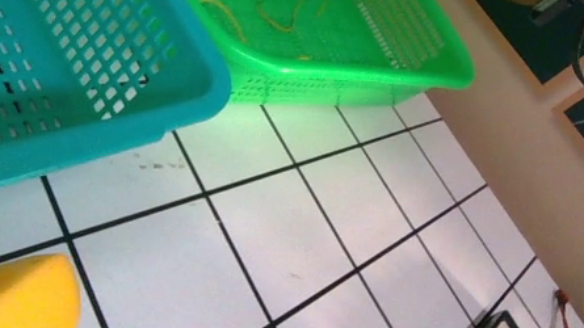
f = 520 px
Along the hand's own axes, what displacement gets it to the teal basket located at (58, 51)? 7.1 inches left, 2.2 inches down, 10.0 inches forward
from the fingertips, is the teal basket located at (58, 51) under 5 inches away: no
